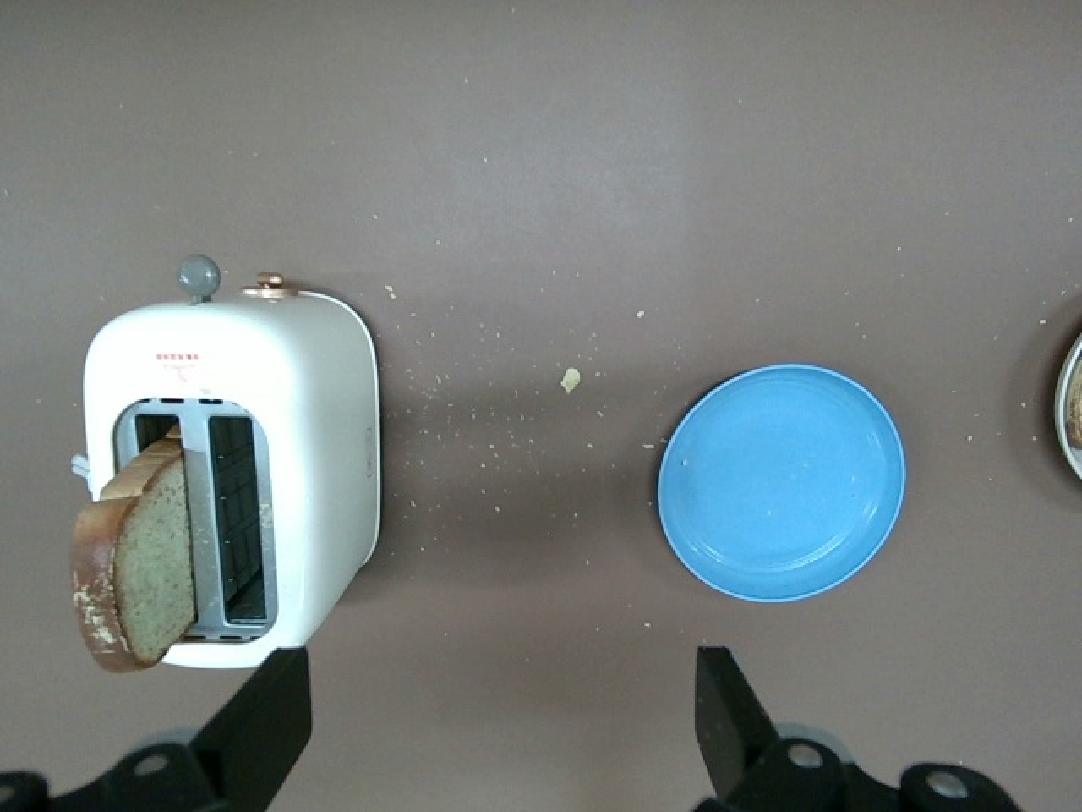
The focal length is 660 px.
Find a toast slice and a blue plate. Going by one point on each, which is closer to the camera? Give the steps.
Toast slice: at (132, 582), depth ≈ 32.6 cm
Blue plate: at (783, 469), depth ≈ 53.7 cm
Comparison: 32.6 < 53.7
Closer to the camera: toast slice
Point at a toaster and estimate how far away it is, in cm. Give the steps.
Location: (264, 379)
Edge pixels: (226, 301), (226, 667)
Size in the image = 667 − 301 = 366 px
True size ≈ 21.9 cm
Depth = focal length × true size / size in the image = 660 × 21.9 / 366 = 39.5 cm
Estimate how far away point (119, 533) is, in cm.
31.4
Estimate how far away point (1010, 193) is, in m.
0.50
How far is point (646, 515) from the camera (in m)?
0.55
